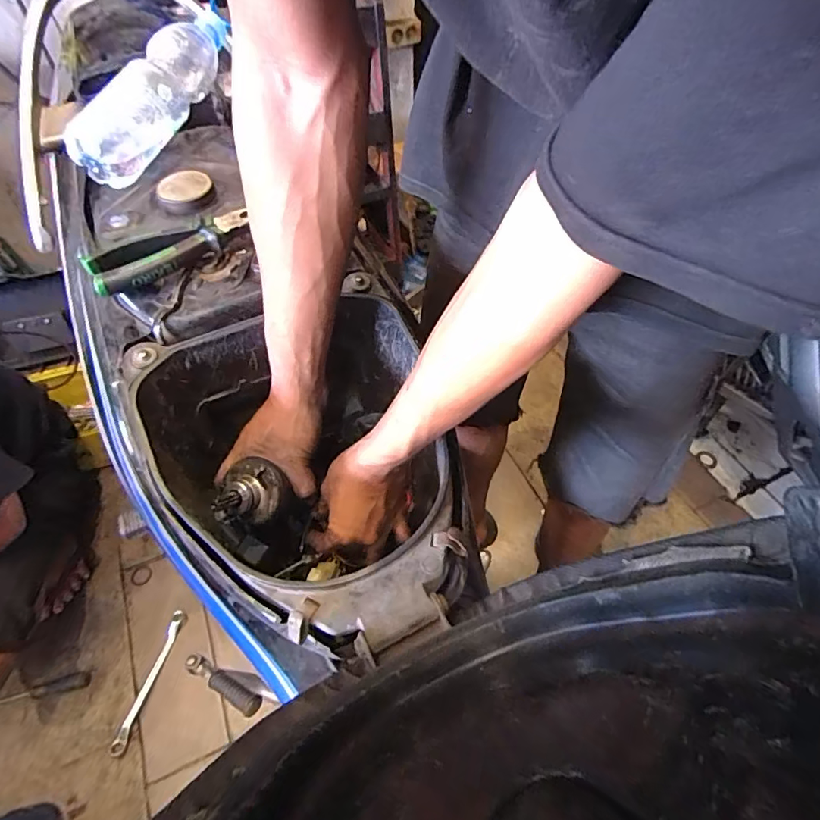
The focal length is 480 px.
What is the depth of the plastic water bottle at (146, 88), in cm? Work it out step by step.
Edges: (226, 22), (85, 172)
Physical size across the view: about 22.4 cm
Size in the image = sqrt((226 - 85)^2 + (172 - 22)^2) = 206 px
Distance = focal length * physical size / size in the image = 480 * 22.4 / 206 = 52.2 cm
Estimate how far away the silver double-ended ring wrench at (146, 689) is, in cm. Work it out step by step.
Edges: (182, 610), (113, 758)
Physical size across the view: about 31.8 cm
Size in the image = sqrt((182 - 113)^2 + (758 - 610)^2) = 163 px
Distance = focal length * physical size / size in the image = 480 * 31.8 / 163 = 93.6 cm
